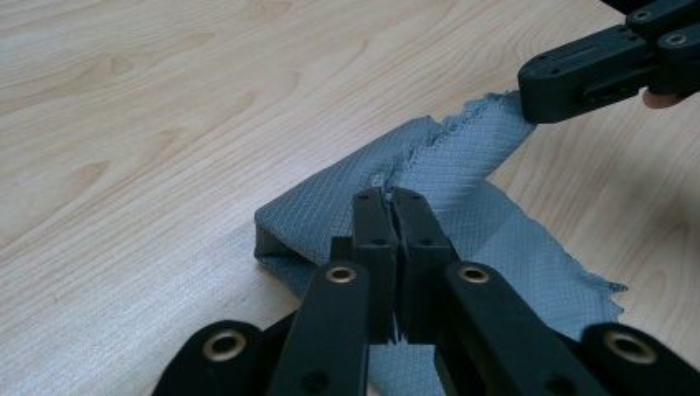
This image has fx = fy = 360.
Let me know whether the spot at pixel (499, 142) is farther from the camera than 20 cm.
no
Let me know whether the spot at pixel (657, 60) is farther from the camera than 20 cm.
no
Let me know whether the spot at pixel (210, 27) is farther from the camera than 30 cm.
no
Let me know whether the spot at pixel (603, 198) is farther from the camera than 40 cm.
no
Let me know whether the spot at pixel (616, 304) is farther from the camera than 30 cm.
no
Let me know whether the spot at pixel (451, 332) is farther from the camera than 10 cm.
no
